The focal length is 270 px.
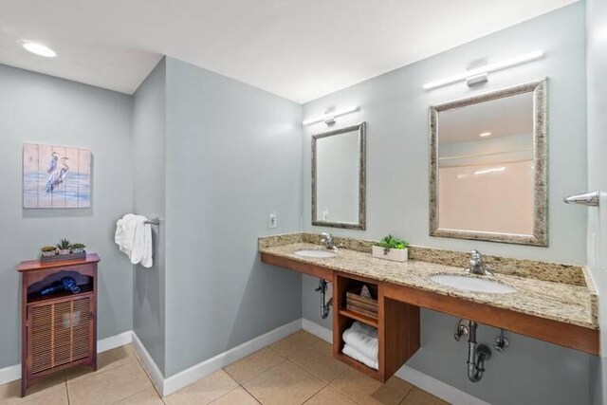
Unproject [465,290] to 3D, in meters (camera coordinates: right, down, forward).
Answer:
(0.78, 0.43, 1.30)

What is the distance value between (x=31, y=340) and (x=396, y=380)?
2.58 meters

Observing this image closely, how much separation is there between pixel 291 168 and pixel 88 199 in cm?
180

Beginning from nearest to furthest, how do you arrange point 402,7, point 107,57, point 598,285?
point 598,285, point 402,7, point 107,57

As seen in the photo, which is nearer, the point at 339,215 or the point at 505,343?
the point at 505,343

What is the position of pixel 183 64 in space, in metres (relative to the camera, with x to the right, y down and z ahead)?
(-0.87, -1.00, 1.95)

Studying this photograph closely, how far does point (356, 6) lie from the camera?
142 centimetres

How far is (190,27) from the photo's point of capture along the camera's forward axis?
158cm

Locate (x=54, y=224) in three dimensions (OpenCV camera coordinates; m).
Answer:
(-2.00, 0.18, 2.15)

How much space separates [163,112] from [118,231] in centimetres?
112

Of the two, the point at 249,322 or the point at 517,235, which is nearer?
the point at 517,235

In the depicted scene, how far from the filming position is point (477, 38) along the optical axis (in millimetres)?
1676

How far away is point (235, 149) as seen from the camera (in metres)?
2.25

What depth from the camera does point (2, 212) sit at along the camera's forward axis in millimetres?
1950

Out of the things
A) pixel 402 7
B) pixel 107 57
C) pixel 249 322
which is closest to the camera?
pixel 402 7

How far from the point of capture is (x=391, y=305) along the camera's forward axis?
1.62 m

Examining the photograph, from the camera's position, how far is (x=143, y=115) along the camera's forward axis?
88.1 inches

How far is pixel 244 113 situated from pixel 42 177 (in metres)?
1.64

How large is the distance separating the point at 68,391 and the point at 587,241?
326 centimetres

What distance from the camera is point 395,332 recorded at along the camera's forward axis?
1.66 metres

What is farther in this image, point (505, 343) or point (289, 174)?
point (289, 174)

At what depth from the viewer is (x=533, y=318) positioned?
1079mm

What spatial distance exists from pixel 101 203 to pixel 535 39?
333 cm
